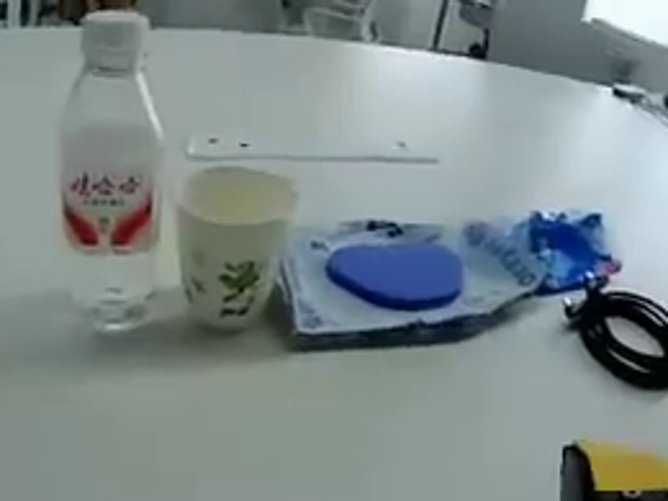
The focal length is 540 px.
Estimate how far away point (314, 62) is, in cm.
92.2
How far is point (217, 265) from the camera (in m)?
0.292
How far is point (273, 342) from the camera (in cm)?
31.9
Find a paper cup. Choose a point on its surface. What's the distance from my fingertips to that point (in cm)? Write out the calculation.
Where the fingertips would meet: pixel (248, 426), depth ≈ 12.4 cm
Paper cup: pixel (232, 204), depth ≈ 32.4 cm
Ahead = object depth - fingertip depth = 32.4 - 12.4 = 20.0 cm
Right of the fingertips ≈ -1.3 cm
Down from the fingertips ≈ -5.8 cm
Distance = sqrt(ahead^2 + right^2 + down^2) = sqrt(20.0^2 + (-1.3)^2 + (-5.8)^2) = 20.9 cm
